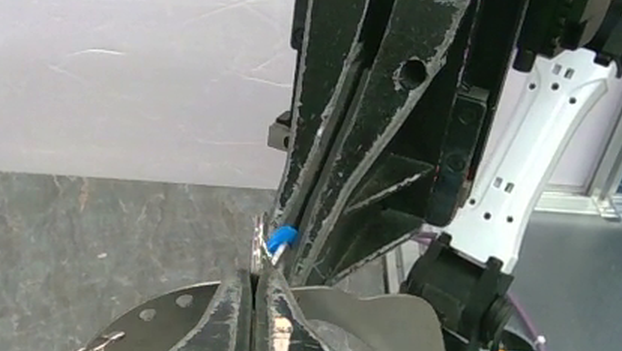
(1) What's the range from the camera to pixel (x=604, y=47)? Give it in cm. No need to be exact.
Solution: 52 centimeters
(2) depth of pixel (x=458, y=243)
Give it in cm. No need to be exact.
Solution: 56 centimeters
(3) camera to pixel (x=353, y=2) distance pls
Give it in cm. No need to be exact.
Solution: 19 centimeters
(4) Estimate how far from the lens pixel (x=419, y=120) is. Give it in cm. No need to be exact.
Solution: 21 centimeters
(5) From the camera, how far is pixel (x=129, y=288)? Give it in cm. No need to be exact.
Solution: 70 centimeters
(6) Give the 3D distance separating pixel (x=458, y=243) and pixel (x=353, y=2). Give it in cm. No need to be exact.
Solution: 40 centimeters
